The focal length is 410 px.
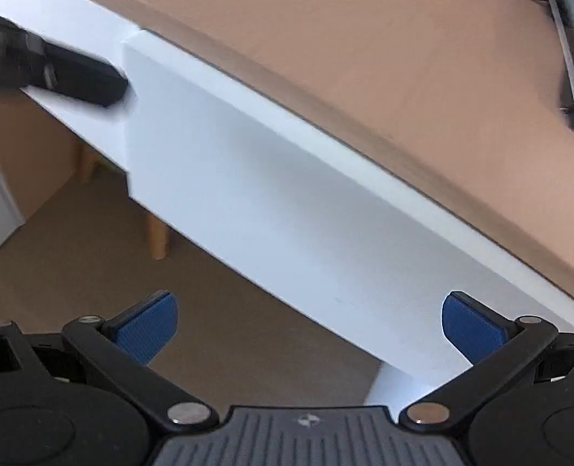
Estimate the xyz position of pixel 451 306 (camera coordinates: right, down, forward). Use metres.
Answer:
(0.052, 0.024, 0.120)

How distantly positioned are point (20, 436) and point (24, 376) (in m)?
0.017

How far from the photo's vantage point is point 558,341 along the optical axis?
78mm

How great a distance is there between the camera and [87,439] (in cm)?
4.9

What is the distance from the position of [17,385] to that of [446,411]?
0.242 ft

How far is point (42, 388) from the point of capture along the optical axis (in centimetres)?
5.8

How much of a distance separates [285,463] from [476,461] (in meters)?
0.026

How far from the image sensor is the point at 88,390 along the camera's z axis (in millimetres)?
60

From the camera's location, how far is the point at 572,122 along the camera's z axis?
231 mm

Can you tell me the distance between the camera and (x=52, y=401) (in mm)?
56

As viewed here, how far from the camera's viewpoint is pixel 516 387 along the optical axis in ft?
0.217

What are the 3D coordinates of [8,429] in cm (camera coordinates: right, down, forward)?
(-4.3, 3.1, 4.7)

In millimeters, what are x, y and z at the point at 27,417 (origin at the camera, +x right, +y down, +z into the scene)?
(-42, 30, 50)

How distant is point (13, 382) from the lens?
58mm

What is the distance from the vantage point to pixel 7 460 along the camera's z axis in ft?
0.132

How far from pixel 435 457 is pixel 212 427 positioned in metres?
0.033
